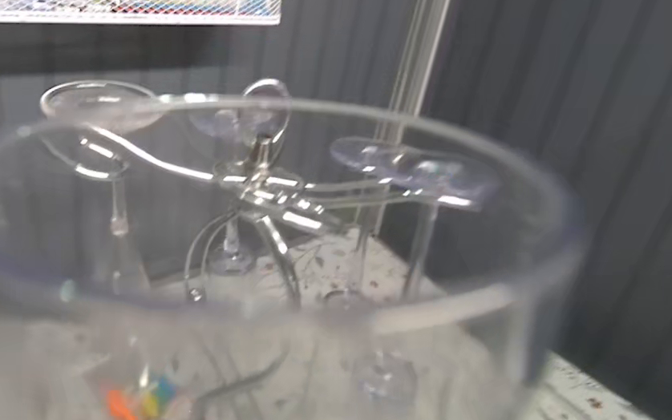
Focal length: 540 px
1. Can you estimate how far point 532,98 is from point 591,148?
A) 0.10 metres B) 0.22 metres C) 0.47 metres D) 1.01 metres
A
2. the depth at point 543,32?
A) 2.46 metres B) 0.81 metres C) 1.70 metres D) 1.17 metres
B
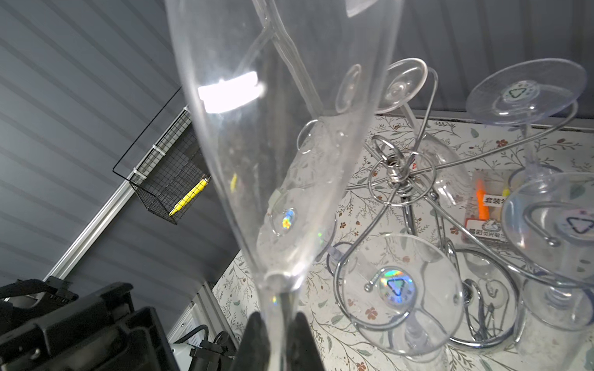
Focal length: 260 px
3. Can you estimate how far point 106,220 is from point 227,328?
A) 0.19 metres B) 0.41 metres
B
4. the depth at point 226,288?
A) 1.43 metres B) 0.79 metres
B
